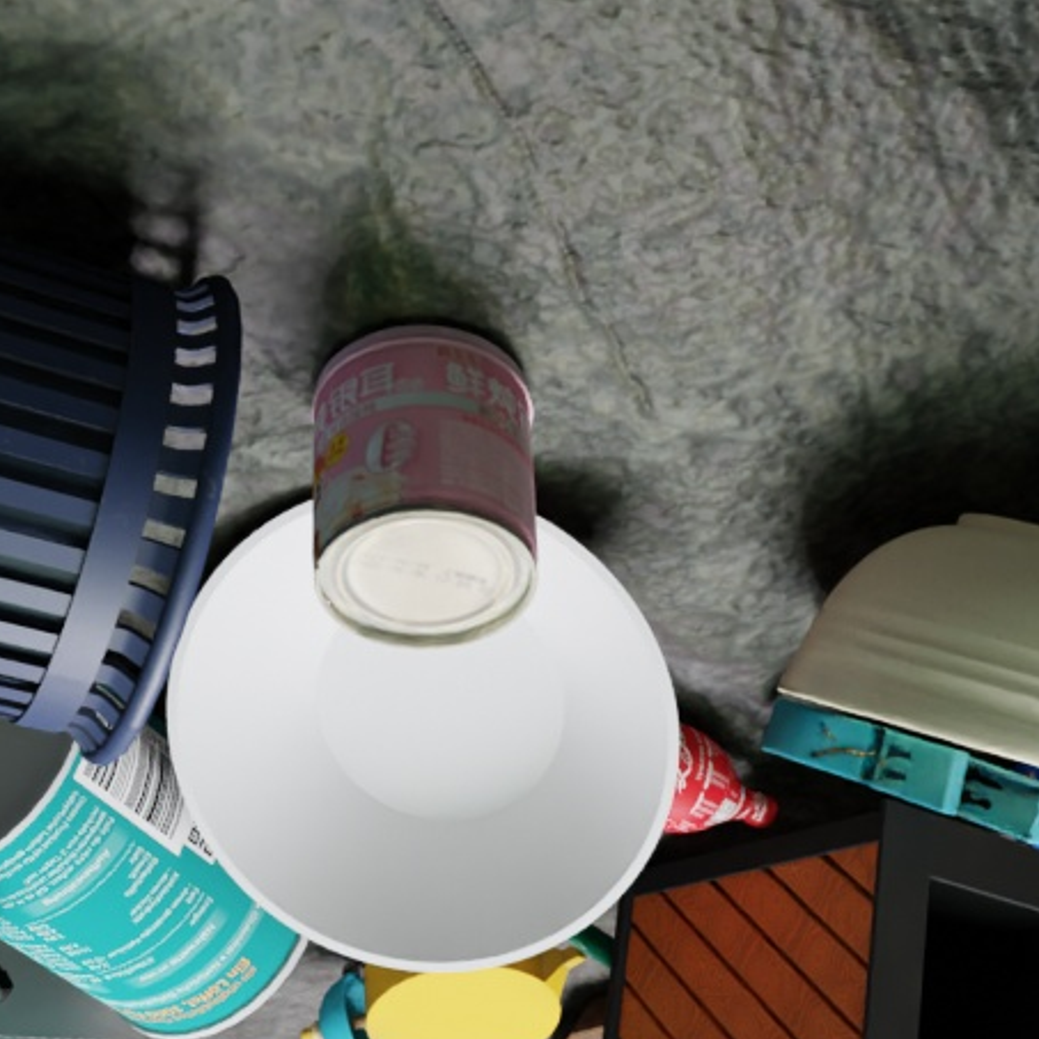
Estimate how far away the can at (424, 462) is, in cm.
63.1
